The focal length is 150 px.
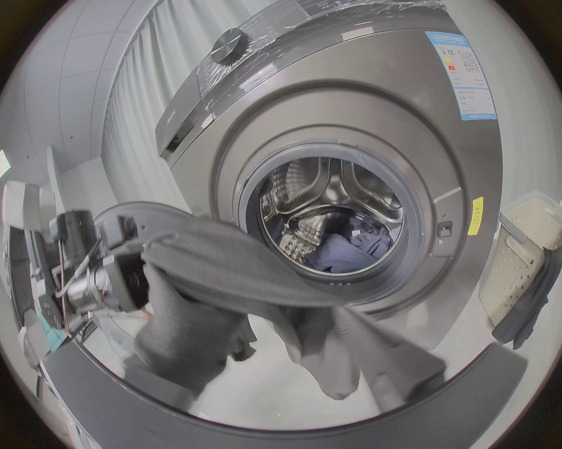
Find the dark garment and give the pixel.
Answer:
(529, 304)

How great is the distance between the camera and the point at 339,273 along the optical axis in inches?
14.23

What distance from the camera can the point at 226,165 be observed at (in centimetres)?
24.6

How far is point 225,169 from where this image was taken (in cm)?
25.2

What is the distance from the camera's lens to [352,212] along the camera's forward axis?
497 mm

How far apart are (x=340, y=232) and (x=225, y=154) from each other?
0.486 meters

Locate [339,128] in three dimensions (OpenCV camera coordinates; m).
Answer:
(0.068, -0.113, 0.155)

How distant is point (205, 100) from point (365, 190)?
46.0 cm

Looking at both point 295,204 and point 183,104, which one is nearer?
point 183,104

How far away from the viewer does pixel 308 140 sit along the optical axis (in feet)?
0.570

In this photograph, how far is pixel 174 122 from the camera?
22.4cm

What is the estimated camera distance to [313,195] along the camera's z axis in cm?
51.0

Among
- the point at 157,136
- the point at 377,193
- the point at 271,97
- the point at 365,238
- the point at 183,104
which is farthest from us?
the point at 365,238

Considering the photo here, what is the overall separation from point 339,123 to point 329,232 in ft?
1.560

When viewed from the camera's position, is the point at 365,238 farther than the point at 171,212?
Yes

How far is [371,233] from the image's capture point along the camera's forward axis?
49.6 cm

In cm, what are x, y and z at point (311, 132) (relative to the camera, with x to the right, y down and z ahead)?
(3.8, -11.4, 17.1)

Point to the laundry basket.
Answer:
[515, 257]

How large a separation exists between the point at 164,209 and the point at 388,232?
24.73 inches
